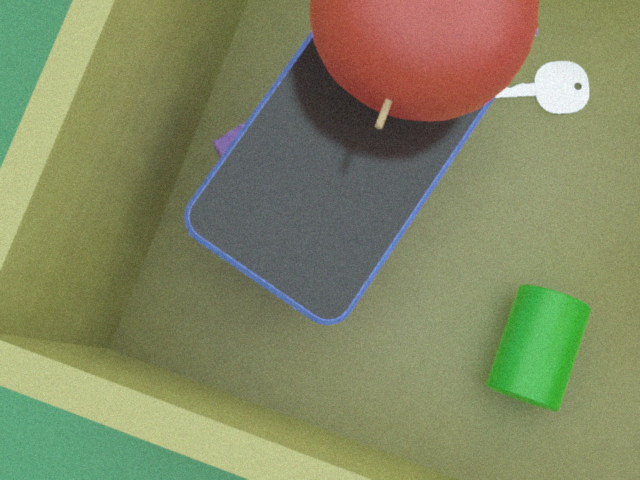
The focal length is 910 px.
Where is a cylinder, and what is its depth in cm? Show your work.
Pixel: (539, 346)
Opposite edges: (521, 400), (557, 291)
Span in pixels = √((557 - 521)² + (400 - 291)²) = 115 px
Actual span ≈ 4.9 cm
Depth = focal length × actual span / span in pixels = 910 × 4.9 / 115 = 38.8 cm
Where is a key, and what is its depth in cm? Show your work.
Pixel: (555, 88)
Opposite edges: (542, 66), (542, 109)
Span in pixels = 109 - 66 = 43 px
Actual span ≈ 2.1 cm
Depth = focal length × actual span / span in pixels = 910 × 2.1 / 43 = 44.4 cm
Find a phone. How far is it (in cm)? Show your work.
Pixel: (320, 189)
Opposite edges: (255, 110), (414, 216)
Span in pixels = √((414 - 255)² + (216 - 110)²) = 191 px
Actual span ≈ 7.3 cm
Depth = focal length × actual span / span in pixels = 910 × 7.3 / 191 = 34.8 cm
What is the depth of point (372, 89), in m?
0.304
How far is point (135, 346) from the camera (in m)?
0.415
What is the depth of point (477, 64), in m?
0.288
